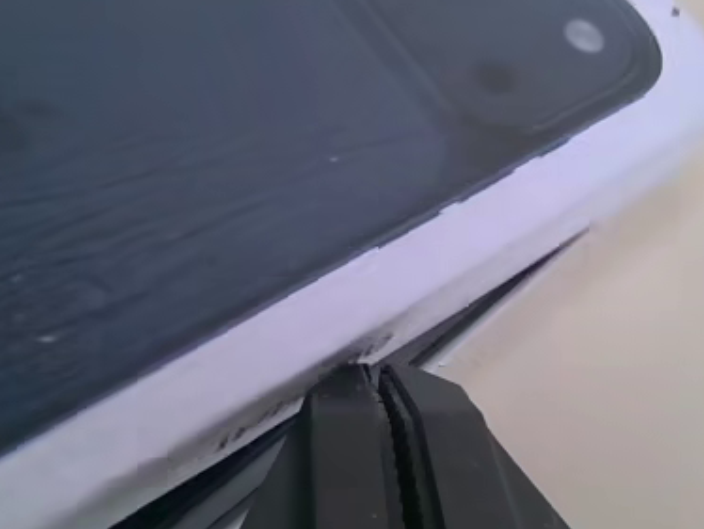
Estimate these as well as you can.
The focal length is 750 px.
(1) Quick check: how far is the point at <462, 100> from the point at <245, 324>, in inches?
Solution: 1.9
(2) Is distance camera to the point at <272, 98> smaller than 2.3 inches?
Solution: no
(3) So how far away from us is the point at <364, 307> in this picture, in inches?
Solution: 3.7
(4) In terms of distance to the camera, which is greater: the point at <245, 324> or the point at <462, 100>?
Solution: point at <462, 100>
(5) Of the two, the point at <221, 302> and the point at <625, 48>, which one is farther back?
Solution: point at <625, 48>
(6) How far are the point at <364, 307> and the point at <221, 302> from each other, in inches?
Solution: 0.7
